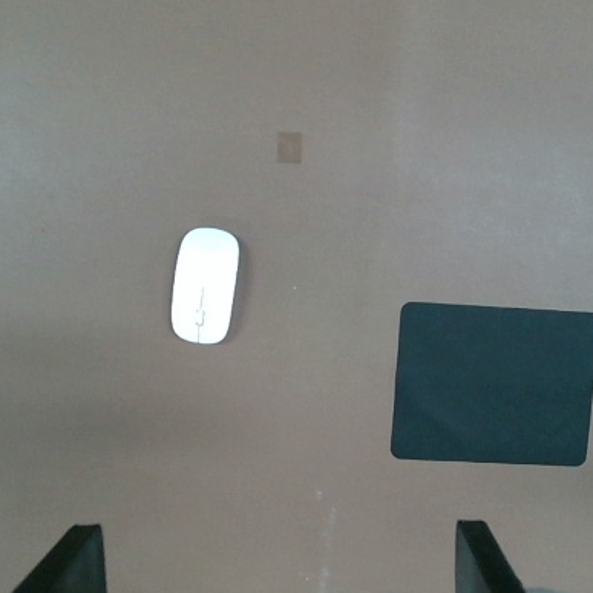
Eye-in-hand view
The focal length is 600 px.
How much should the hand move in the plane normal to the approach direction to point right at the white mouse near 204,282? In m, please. left 0.103 and up 0.051
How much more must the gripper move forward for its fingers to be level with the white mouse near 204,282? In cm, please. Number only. 41.9
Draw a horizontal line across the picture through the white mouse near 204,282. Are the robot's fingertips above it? no
